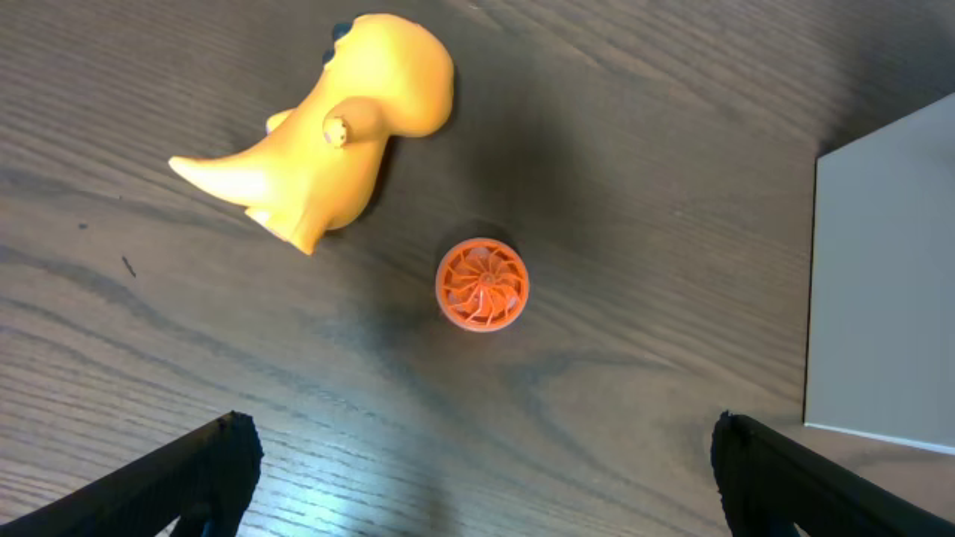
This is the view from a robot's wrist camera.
the orange toy at <300, 178>-the orange disc at <482, 282> closer to camera: the orange toy
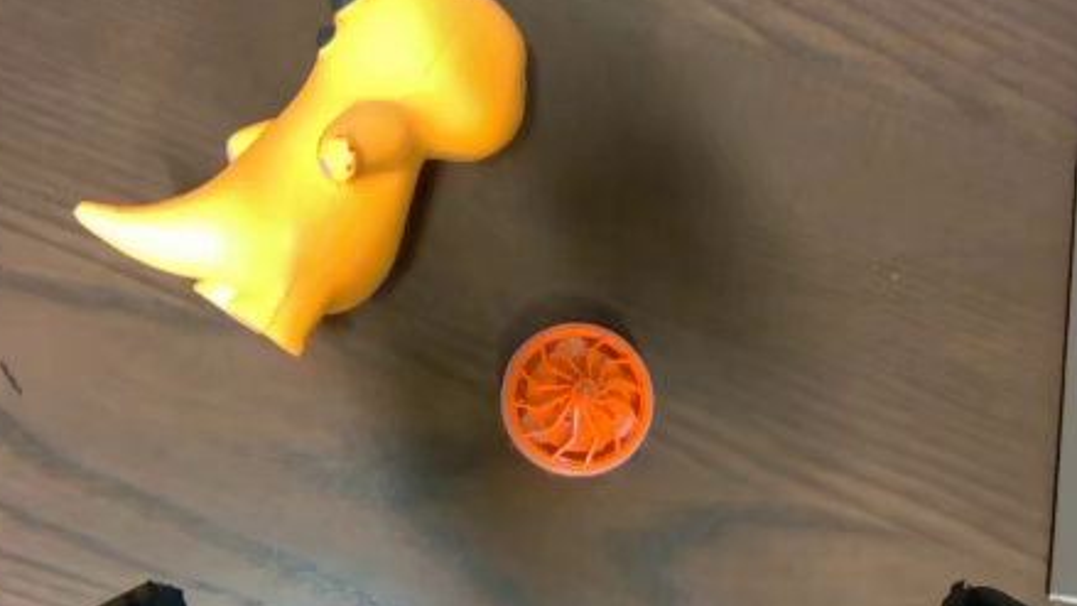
the orange disc at <577, 381>-the orange toy at <283, 234> closer to camera: the orange toy
